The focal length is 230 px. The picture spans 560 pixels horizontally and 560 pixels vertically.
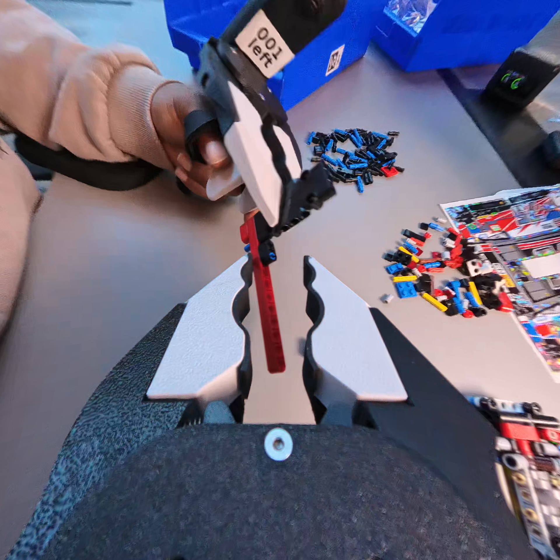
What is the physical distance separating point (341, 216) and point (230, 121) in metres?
0.164

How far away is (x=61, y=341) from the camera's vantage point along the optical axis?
189 mm

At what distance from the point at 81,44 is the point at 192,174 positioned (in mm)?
168

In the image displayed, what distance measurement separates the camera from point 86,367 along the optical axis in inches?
7.19

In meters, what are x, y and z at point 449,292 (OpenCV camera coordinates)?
(0.165, 0.012, 0.228)

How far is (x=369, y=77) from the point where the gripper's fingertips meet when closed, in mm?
457

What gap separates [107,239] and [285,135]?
19.7 centimetres

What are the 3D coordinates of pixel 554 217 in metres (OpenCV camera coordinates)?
(0.321, -0.074, 0.275)

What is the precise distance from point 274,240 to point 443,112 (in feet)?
1.249

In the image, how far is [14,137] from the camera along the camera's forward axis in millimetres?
264

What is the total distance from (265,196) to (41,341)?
213 mm

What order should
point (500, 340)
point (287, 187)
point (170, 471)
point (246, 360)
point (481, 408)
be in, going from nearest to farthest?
point (170, 471), point (246, 360), point (287, 187), point (481, 408), point (500, 340)

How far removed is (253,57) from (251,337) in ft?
0.770

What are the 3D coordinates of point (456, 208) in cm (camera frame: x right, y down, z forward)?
(21.4, -8.7, 28.5)

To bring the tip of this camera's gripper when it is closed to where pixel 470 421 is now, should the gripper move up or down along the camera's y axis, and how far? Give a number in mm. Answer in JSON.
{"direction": "down", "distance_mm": 49}

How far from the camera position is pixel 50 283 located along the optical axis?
0.687 ft

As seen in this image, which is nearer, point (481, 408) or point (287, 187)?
point (287, 187)

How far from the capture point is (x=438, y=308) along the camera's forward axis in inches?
8.87

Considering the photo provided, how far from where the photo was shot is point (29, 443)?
0.524 ft

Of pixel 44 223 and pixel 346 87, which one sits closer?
pixel 44 223

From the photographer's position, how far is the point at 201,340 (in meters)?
0.078

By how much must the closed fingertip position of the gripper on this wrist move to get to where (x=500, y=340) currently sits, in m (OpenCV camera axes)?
(0.203, 0.070, 0.063)

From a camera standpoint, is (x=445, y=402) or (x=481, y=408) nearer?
(x=445, y=402)

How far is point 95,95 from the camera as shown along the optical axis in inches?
8.17

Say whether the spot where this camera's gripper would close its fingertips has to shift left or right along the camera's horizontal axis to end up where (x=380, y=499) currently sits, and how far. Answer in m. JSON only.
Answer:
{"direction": "right", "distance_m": 0.018}

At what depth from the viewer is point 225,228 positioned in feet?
0.820

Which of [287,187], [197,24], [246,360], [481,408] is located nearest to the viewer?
[246,360]
